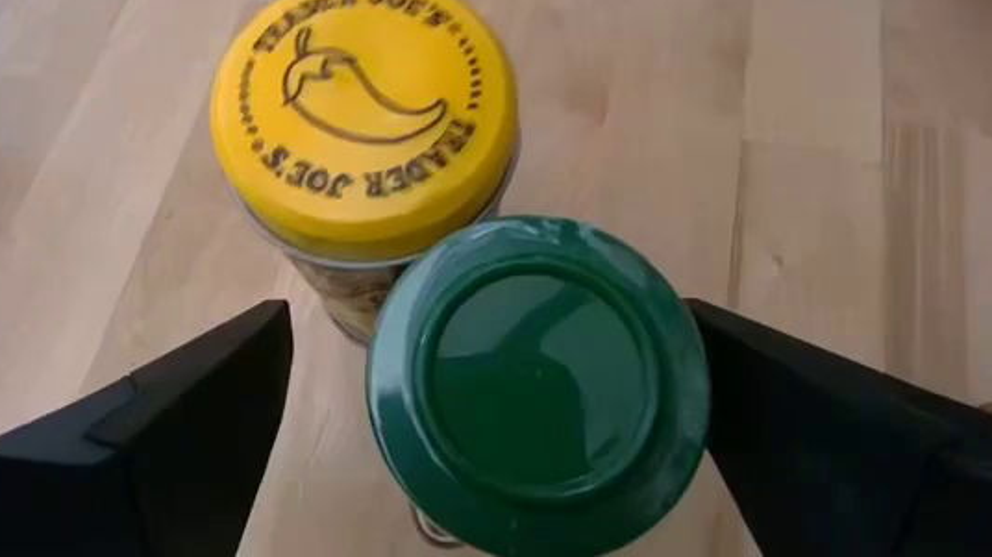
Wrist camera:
The green-lidded jar at pixel (537,372) is how far from the camera? I need it in cm. Answer: The green-lidded jar at pixel (537,372) sits about 7.6 centimetres away.
lateral delta fingertips to the green-lidded jar at pixel (537,372)
I need it in cm. Answer: Best guess: 0.5 centimetres right.
